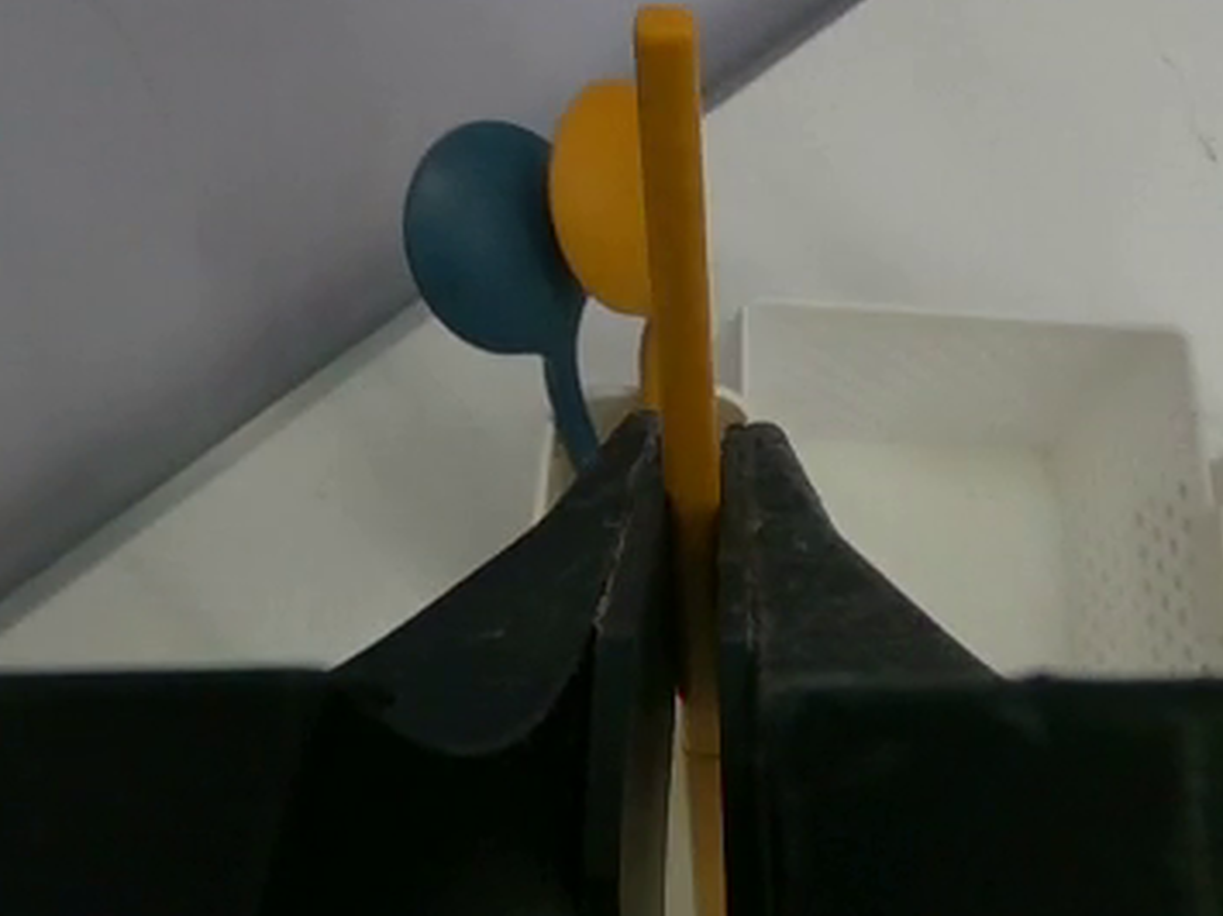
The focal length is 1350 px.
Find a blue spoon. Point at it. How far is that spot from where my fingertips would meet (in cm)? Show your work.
Where the fingertips would meet: at (704, 446), depth: about 14.9 cm
Blue spoon: at (490, 270), depth: about 24.2 cm
Ahead = object depth - fingertip depth = 24.2 - 14.9 = 9.3 cm
Right of the fingertips: about -4.2 cm
Down from the fingertips: about -2.1 cm
Straight-line distance = sqrt(ahead^2 + right^2 + down^2) = sqrt(9.3^2 + (-4.2)^2 + (-2.1)^2) = 10.4 cm
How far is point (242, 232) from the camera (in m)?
0.357
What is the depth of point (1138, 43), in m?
0.524
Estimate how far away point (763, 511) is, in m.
0.111
